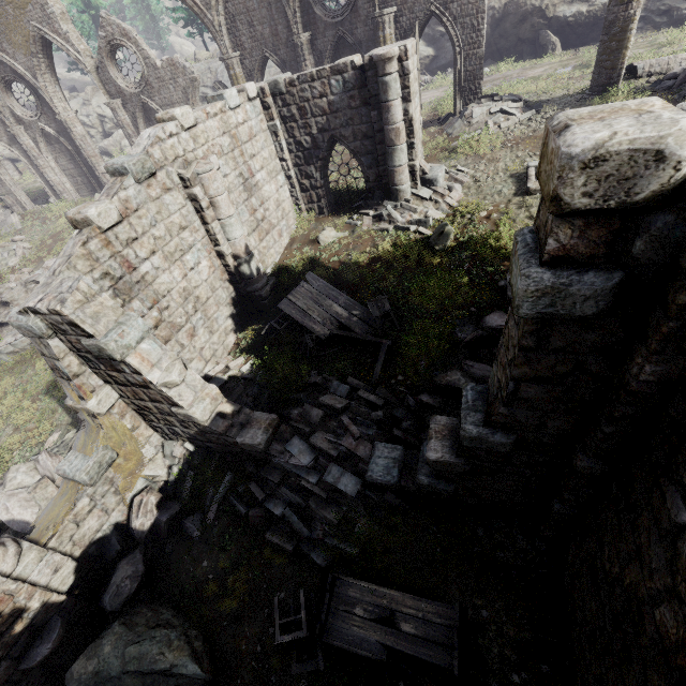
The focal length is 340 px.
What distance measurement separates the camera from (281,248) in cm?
1334

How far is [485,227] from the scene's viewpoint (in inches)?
424

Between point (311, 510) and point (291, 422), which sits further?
point (291, 422)

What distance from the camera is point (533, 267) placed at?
2693 millimetres

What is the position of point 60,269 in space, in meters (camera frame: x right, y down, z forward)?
(-5.34, -1.39, 6.48)

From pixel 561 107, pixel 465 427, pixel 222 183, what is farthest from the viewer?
pixel 561 107

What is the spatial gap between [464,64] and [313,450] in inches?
651

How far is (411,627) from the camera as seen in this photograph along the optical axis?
17.7ft

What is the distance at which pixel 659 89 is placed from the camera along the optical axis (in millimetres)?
12273

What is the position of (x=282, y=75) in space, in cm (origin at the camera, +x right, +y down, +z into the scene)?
(-198, -875, 1122)

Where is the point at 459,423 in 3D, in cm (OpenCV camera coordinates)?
(189, 131, 556)

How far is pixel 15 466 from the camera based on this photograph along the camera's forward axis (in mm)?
9125

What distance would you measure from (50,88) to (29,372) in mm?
17676

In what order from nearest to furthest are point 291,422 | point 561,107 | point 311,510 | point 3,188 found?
point 311,510 → point 291,422 → point 561,107 → point 3,188

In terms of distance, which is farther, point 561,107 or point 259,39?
point 259,39

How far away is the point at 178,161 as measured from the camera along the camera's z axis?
341 inches

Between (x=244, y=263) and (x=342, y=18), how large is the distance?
1248cm

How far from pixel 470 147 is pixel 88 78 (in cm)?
7542

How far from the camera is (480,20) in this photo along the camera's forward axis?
13.2 metres

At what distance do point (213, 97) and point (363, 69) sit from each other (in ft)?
15.3

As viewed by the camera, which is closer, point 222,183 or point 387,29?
point 222,183

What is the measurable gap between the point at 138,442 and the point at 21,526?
11.1ft

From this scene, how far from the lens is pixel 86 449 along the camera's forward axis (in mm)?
7270
